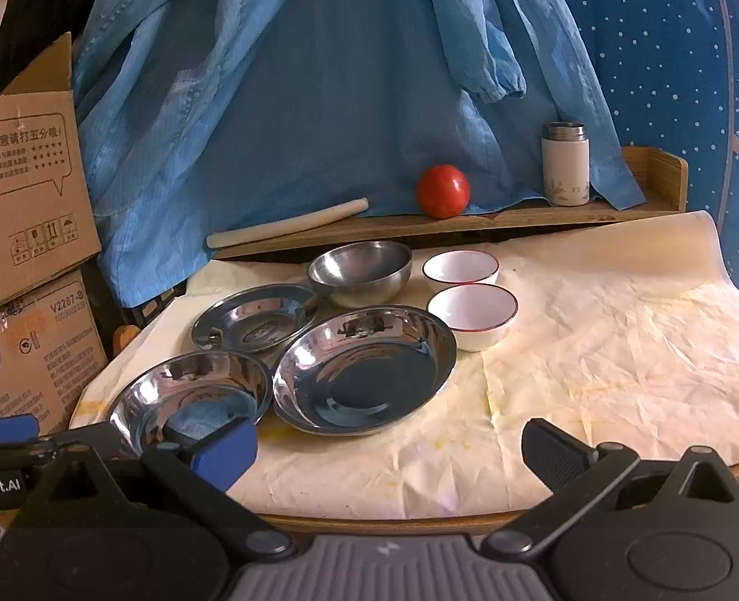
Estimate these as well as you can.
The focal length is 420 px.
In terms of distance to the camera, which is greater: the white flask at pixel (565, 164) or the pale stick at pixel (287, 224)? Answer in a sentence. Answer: The pale stick lies farther out.
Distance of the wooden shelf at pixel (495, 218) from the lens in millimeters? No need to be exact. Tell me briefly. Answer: About 507 millimetres.
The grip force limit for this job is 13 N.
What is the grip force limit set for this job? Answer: 13 N
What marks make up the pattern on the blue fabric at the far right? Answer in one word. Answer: Dots
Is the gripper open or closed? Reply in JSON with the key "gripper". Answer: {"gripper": "open"}
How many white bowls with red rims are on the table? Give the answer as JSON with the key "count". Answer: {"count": 2}
